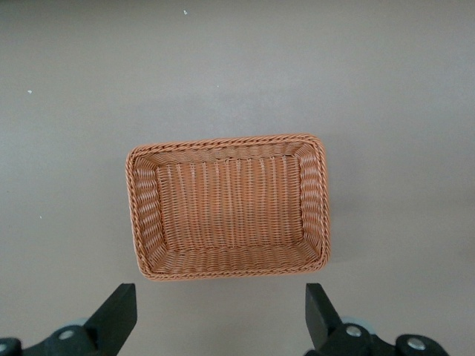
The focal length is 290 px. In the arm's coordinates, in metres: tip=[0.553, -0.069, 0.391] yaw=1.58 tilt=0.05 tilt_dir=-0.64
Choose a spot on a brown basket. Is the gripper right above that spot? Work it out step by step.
Brown basket: pixel (223, 207)
Where the gripper would land: (240, 188)
Offset right in the image ≈ -0.033 m
Offset up in the image ≈ -0.037 m
Image right, in the arm's axes = (cos(yaw), sin(yaw)) = (cos(1.58), sin(1.58)) = (-0.009, 1.000)
Image up, in the arm's axes = (-sin(yaw), cos(yaw)) = (-1.000, -0.009)
Move = offset right × image right + offset up × image up = -0.033 × (-0.009, 1.000) + (-0.037) × (-1.000, -0.009) = (0.037, -0.033) m
Goal = tip + move = (0.553, -0.069) + (0.037, -0.033) = (0.590, -0.102) m
Length of the move = √(0.037² + (-0.033)²) = 0.050 m
Lined up (within 0.02 m)? 0.050 ≥ 0.02, so no
